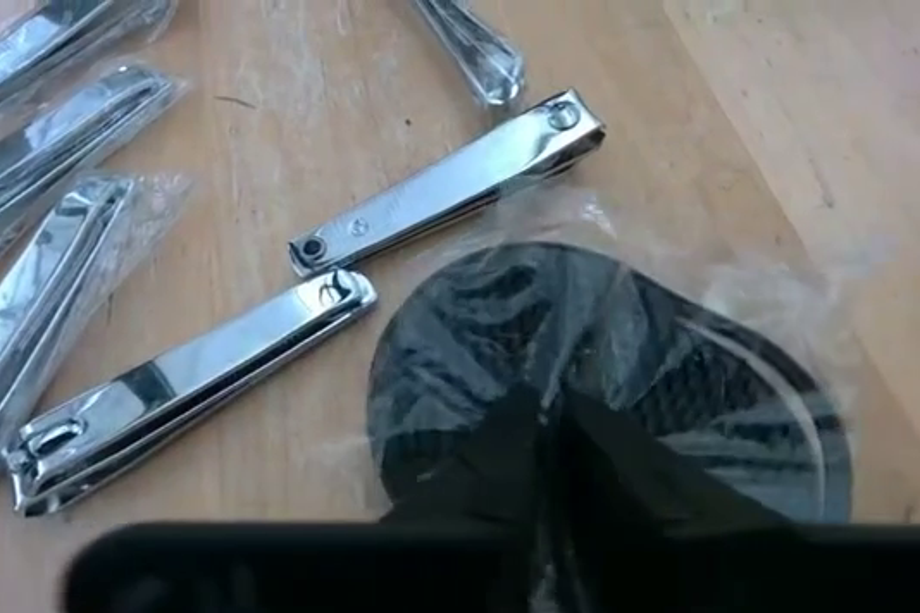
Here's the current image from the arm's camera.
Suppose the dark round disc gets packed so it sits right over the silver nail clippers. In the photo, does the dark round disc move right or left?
Left.
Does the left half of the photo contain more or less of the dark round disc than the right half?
Less.
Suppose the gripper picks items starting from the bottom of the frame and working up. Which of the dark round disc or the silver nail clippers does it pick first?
The dark round disc.
